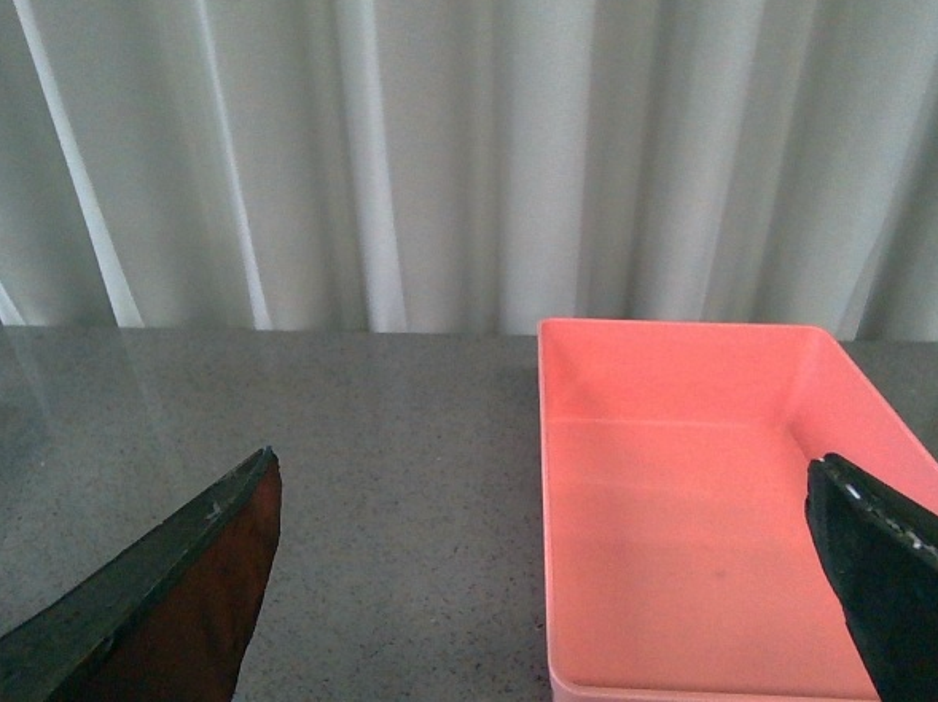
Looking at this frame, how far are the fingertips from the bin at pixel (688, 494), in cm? 43.9
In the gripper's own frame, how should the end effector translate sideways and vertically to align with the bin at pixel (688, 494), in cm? right: 15.4; down: 29.2
